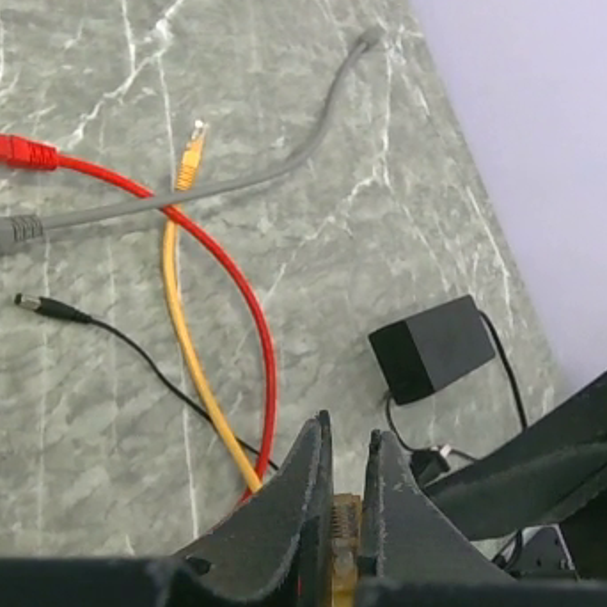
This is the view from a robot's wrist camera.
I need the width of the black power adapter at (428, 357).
The black power adapter at (428, 357): about 6 cm.
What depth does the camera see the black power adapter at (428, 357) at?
The depth is 50 cm.
